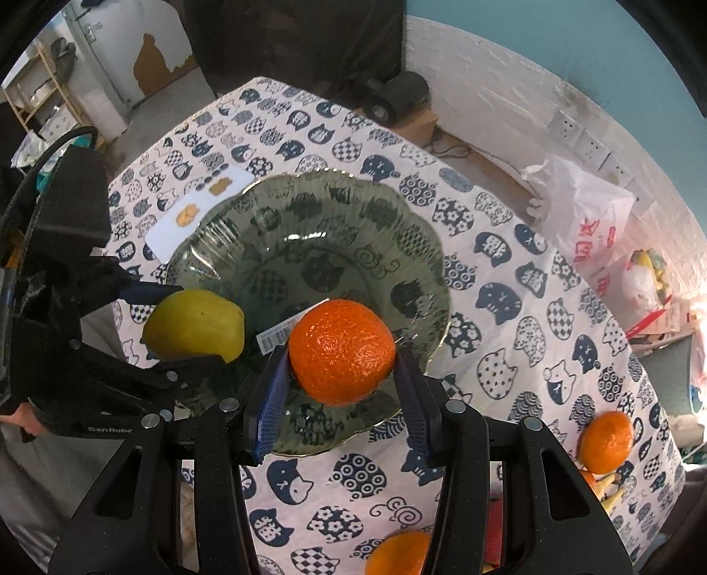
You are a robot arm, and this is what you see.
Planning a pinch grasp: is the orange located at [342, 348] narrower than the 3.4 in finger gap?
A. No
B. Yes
B. Yes
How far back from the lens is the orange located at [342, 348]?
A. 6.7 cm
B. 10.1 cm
B. 10.1 cm
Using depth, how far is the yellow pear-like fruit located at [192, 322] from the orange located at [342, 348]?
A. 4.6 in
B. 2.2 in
A. 4.6 in
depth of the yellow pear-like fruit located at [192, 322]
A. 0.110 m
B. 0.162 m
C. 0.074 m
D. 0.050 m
B. 0.162 m
